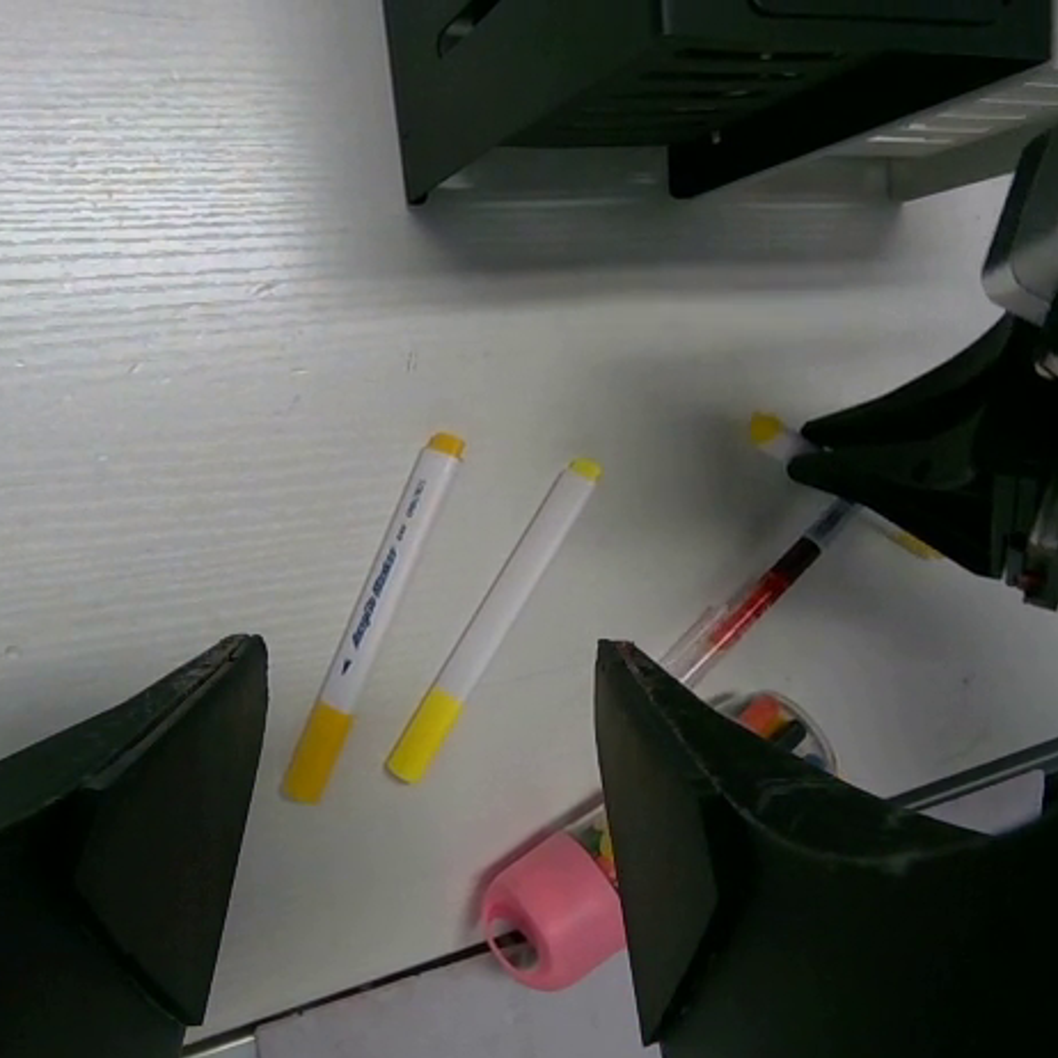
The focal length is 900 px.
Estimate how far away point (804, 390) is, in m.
0.347
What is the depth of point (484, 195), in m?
0.284
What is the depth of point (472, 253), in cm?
28.5
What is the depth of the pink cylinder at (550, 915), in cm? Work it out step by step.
True size ≈ 4.1 cm
Edges: (514, 864), (590, 970)
Size in the image = √((590 − 514)² + (970 − 864)²) = 130 px
Distance from the camera = focal length × true size / size in the image = 900 × 4.1 / 130 = 28.4 cm
